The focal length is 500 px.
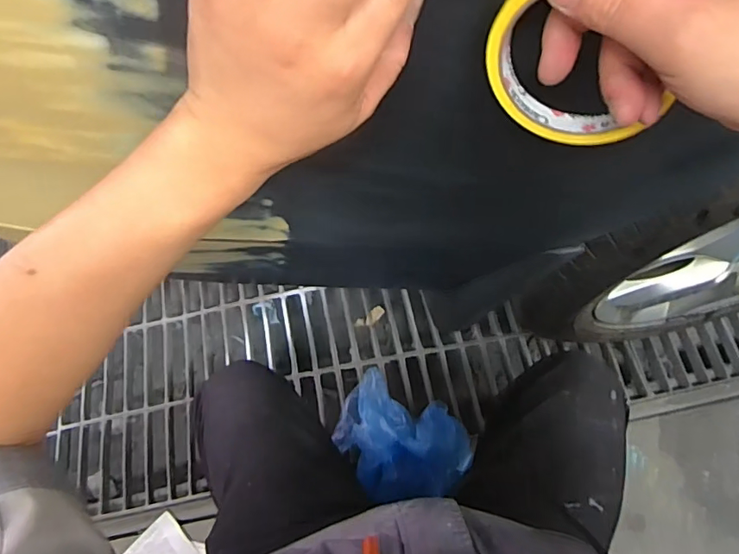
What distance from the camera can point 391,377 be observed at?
98.6 centimetres

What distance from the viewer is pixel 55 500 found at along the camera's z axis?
10.01 inches

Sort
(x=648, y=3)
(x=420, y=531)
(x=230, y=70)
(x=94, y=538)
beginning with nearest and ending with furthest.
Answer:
(x=648, y=3) → (x=230, y=70) → (x=94, y=538) → (x=420, y=531)

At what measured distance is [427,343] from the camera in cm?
101.1

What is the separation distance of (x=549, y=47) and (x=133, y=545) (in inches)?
39.45

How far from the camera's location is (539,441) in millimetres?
673

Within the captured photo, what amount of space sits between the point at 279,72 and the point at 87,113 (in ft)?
0.515

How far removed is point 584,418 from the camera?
0.667m

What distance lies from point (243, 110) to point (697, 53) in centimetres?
18.9

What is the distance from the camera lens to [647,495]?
0.903m

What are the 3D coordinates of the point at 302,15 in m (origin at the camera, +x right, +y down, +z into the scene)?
(-0.027, -0.105, 0.198)

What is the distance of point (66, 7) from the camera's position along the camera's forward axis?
240 millimetres

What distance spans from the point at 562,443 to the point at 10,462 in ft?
1.998

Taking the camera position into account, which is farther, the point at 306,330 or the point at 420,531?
the point at 306,330

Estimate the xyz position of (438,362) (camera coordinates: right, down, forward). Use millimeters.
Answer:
(137, 172, 995)

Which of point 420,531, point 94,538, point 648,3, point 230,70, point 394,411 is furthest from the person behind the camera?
point 394,411

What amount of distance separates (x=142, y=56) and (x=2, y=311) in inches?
5.84

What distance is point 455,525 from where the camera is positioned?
0.418 m

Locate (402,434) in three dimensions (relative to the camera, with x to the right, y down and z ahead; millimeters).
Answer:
(56, 265, 835)

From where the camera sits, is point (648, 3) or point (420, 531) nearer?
point (648, 3)

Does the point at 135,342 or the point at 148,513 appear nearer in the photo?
the point at 148,513

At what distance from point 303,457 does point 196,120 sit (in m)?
0.519

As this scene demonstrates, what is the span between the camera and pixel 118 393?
1.026m
